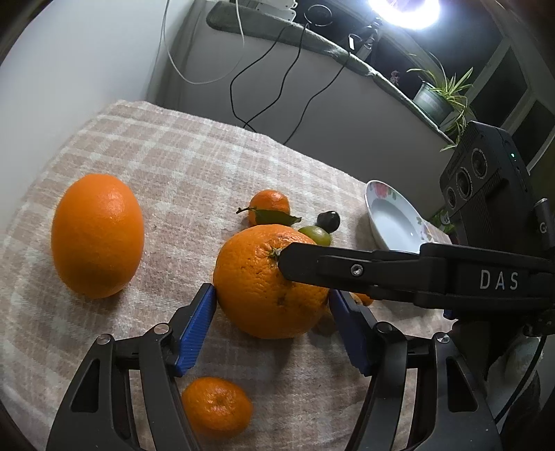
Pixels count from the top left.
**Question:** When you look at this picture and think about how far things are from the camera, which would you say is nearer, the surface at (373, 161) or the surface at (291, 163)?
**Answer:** the surface at (291, 163)

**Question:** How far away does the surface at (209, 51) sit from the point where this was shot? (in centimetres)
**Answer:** 36.5 cm

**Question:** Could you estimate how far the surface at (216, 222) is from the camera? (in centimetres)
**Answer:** 18.0 cm

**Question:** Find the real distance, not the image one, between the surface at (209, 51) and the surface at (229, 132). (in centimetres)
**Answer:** 33.1 cm

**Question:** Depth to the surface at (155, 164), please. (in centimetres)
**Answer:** 18.3 cm

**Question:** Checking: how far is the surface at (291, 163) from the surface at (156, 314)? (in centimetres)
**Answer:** 24.5 cm

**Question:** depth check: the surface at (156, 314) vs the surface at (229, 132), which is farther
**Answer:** the surface at (229, 132)

